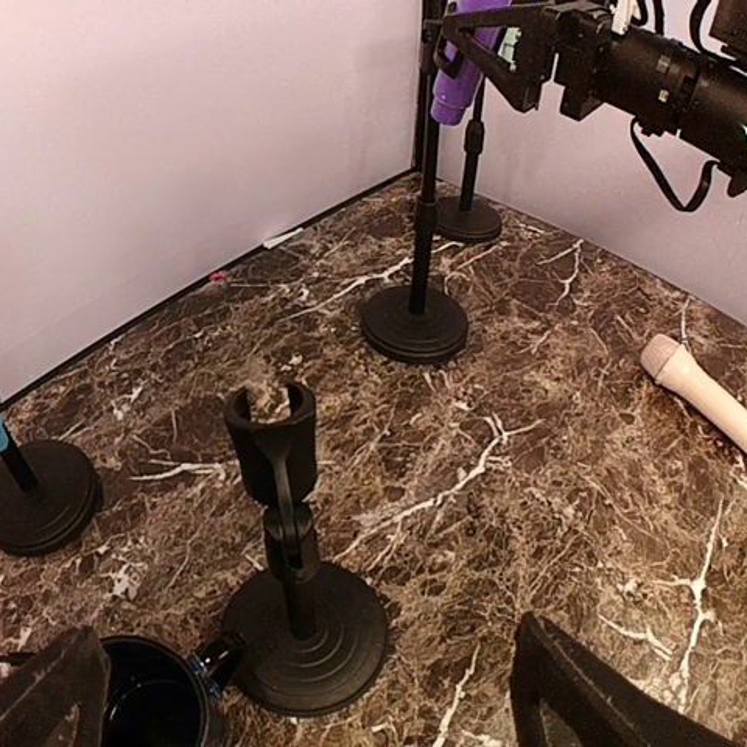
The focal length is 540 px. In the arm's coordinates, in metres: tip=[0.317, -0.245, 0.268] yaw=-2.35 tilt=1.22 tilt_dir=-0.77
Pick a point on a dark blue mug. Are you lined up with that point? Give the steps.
Dark blue mug: pixel (162, 701)
Where the gripper would land if lowered straight down: below the image
Offset right in the image ≈ -0.098 m
Offset up in the image ≈ 0.035 m
Image right, in the arm's axes = (cos(yaw), sin(yaw)) = (cos(-2.35), sin(-2.35)) = (-0.703, -0.711)
Image up, in the arm's axes = (-sin(yaw), cos(yaw)) = (0.711, -0.703)
Move = offset right × image right + offset up × image up = -0.098 × (-0.703, -0.711) + 0.035 × (0.711, -0.703) = (0.094, 0.045) m
Goal = tip + move = (0.317, -0.245) + (0.094, 0.045) = (0.411, -0.200) m
Length of the move = √(0.094² + 0.045²) = 0.104 m
Lined up (within 0.02 m)? 0.104 ≥ 0.02, so no
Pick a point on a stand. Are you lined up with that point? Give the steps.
Stand: pixel (312, 621)
Where the gripper would land if lowered straight down: below the image
Offset right in the image ≈ -0.003 m
Offset up in the image ≈ 0.083 m
Image right, in the arm's axes = (cos(yaw), sin(yaw)) = (cos(-2.35), sin(-2.35)) = (-0.703, -0.711)
Image up, in the arm's axes = (-sin(yaw), cos(yaw)) = (0.711, -0.703)
Move = offset right × image right + offset up × image up = -0.003 × (-0.703, -0.711) + 0.083 × (0.711, -0.703) = (0.061, -0.056) m
Goal = tip + move = (0.317, -0.245) + (0.061, -0.056) = (0.378, -0.301) m
Length of the move = √(0.061² + (-0.056)²) = 0.083 m
Lined up (within 0.02 m)? 0.083 ≥ 0.02, so no
